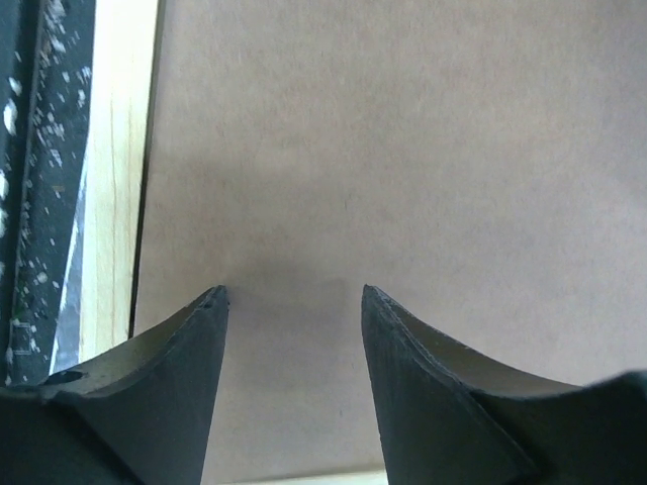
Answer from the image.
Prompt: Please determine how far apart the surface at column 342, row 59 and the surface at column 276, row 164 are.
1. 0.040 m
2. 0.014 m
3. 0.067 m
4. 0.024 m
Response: 1. 0.040 m

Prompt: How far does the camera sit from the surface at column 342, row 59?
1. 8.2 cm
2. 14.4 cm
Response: 2. 14.4 cm

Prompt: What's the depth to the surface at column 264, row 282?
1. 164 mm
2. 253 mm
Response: 1. 164 mm

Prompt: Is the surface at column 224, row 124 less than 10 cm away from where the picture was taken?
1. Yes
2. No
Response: 2. No

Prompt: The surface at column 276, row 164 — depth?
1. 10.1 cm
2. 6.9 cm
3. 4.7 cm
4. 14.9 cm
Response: 4. 14.9 cm

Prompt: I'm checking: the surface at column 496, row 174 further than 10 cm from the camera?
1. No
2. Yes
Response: 2. Yes

